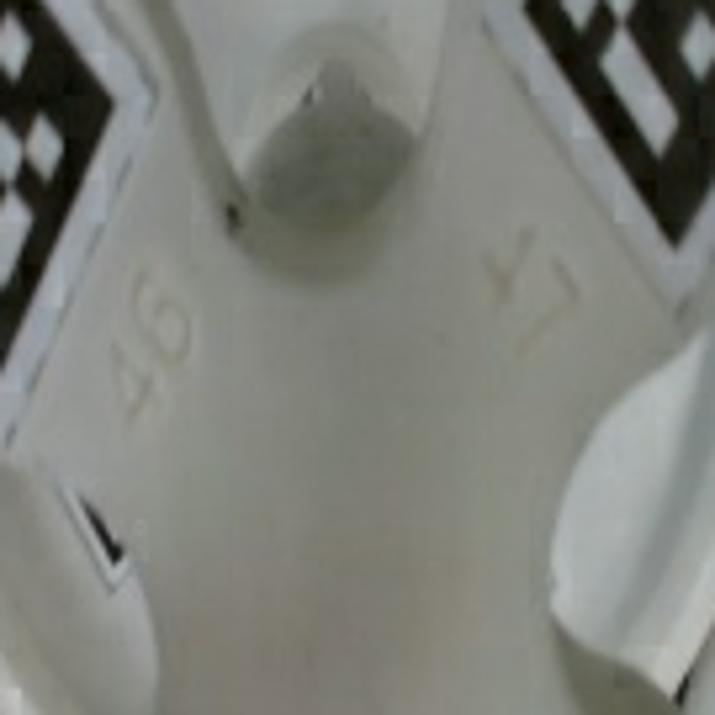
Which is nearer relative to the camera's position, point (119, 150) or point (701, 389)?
point (119, 150)

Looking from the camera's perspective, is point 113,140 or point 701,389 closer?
point 113,140

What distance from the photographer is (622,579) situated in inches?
8.09

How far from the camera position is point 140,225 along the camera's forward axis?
0.080 metres

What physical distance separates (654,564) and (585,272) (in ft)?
0.432

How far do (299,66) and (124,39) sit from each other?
107 mm

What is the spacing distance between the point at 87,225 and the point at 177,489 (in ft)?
0.057

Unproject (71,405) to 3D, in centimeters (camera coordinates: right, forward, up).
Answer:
(-2.9, 8.3, -0.3)

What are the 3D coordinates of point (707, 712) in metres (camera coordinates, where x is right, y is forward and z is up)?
(0.084, 0.205, -0.048)

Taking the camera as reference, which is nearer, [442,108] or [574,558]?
[442,108]

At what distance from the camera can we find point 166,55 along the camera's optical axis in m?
0.078

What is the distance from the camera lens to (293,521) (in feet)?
0.283

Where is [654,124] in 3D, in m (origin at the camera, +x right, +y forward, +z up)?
(0.028, 0.082, 0.013)

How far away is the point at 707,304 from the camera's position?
85mm

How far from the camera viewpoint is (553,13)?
8.0 cm

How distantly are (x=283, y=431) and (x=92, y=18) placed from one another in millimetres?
29

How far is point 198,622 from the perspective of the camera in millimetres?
88

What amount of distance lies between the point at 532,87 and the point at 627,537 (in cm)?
13.8

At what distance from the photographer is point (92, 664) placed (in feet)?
0.664

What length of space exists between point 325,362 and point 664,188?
0.113 feet

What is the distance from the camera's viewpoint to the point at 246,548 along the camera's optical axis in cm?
8.7
